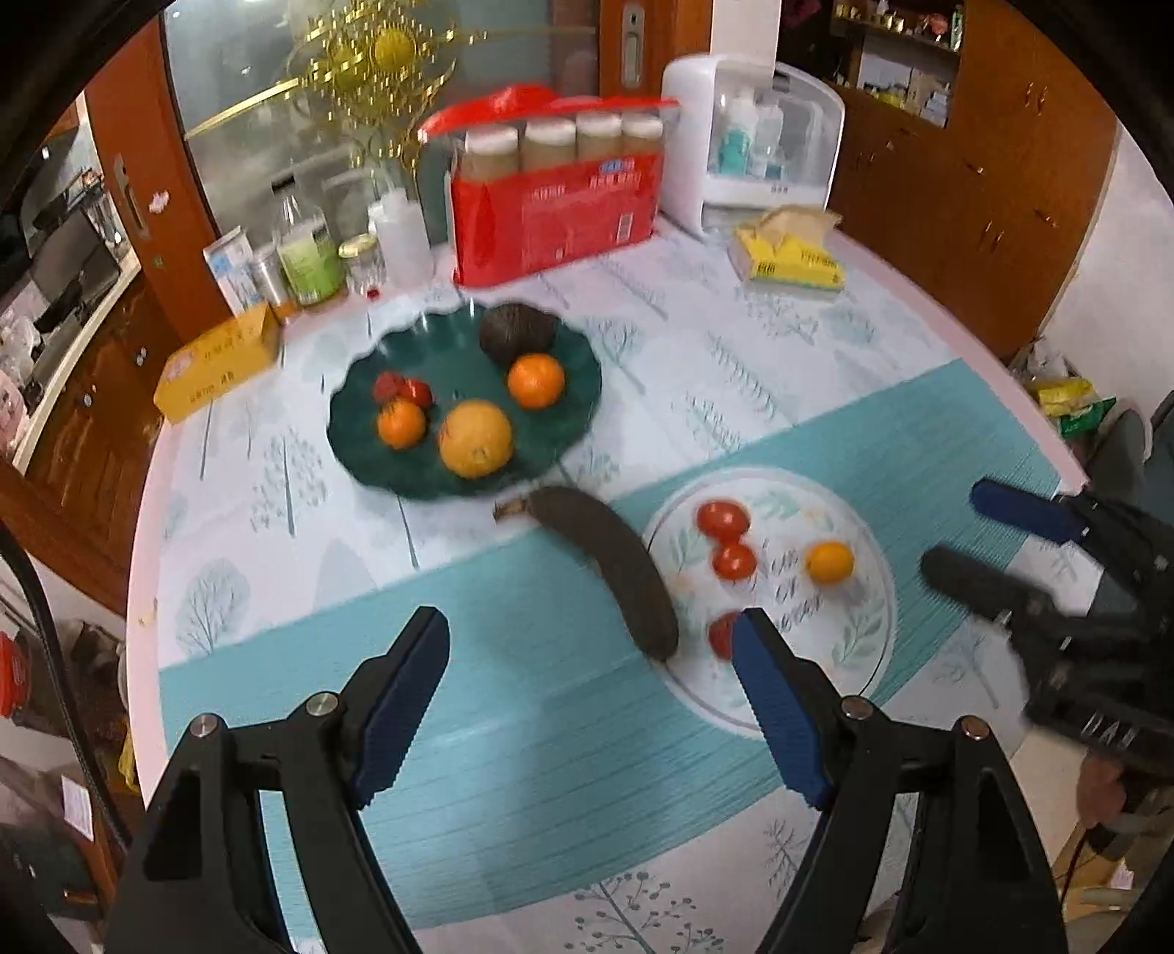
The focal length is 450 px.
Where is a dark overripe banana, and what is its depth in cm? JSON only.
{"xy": [610, 569], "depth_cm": 27.2}
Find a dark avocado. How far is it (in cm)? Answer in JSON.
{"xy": [516, 335], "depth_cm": 36.5}
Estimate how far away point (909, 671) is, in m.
0.25
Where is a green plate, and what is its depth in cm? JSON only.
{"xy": [353, 434], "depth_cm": 34.8}
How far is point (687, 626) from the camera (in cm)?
27.6
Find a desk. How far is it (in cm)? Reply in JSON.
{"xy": [771, 368], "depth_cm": 41.3}
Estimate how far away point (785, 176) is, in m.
0.48
